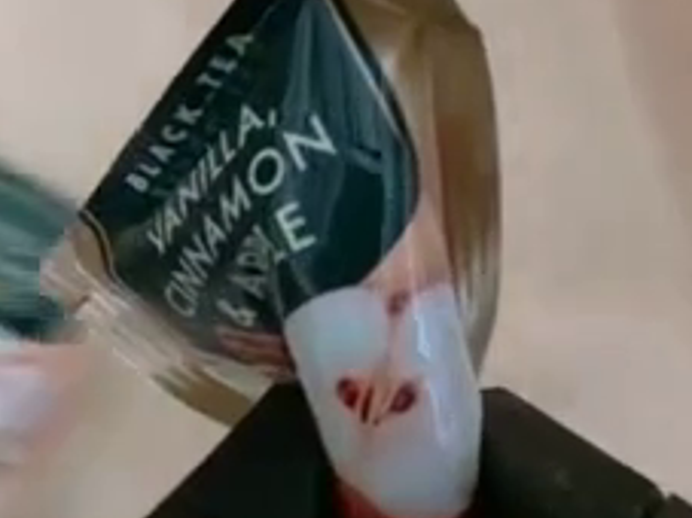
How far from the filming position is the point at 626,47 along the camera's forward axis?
21.7cm

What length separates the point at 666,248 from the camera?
21.8 cm

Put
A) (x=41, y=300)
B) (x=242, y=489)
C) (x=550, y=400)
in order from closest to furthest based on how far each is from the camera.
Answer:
(x=242, y=489)
(x=41, y=300)
(x=550, y=400)

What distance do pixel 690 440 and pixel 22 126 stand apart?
0.512 ft

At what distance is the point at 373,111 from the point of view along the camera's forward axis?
88 mm

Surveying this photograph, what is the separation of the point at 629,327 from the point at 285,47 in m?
0.14

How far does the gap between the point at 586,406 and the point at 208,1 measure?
11.7 cm

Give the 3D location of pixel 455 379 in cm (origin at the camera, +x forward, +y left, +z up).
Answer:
(8.6, -0.9, -1.0)

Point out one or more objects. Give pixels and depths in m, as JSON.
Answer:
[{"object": "tea sachet", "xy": [285, 190], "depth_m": 0.091}]

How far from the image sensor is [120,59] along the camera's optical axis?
0.663 ft

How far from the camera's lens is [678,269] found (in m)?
0.22

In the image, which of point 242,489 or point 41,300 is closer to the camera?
point 242,489

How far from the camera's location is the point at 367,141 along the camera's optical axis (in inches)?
3.46

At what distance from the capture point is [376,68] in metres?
0.09

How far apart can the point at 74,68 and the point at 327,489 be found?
5.55 inches

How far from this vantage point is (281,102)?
0.09 m

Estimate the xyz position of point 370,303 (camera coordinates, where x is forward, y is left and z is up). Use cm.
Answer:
(8.6, -0.2, -0.4)

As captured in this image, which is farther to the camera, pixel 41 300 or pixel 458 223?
pixel 41 300
